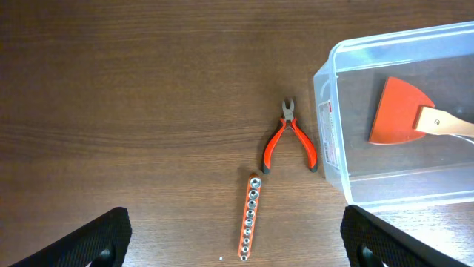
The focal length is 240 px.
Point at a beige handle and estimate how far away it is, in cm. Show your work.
Position in the image: (438, 122)
Edge pixels: (443, 134), (448, 113)
Size in the image = sqrt((448 - 443)**2 + (134 - 113)**2) = 22 px
Physical size ~ 2.9 cm
Distance from the camera = focal length * physical size / size in the image = 240 * 2.9 / 22 = 31.6 cm
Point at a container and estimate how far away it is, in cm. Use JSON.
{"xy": [415, 173], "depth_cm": 35.3}
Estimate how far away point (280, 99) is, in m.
0.356
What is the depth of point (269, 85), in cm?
35.7
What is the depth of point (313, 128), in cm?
35.6
